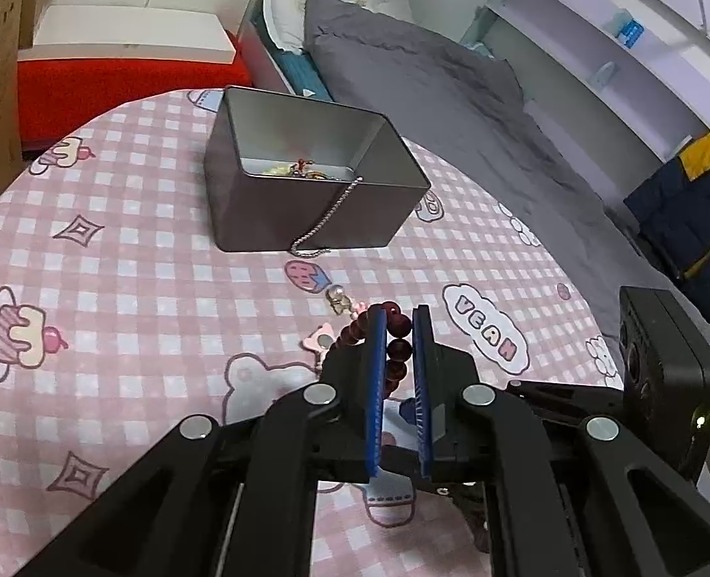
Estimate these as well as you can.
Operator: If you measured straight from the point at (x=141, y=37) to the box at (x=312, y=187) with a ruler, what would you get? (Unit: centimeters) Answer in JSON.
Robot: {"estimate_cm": 105.3}
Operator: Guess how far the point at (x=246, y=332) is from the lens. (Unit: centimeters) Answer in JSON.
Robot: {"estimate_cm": 22.7}
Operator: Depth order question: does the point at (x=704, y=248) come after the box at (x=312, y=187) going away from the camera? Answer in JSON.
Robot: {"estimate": true}
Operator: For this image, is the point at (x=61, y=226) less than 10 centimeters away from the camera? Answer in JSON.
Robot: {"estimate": false}
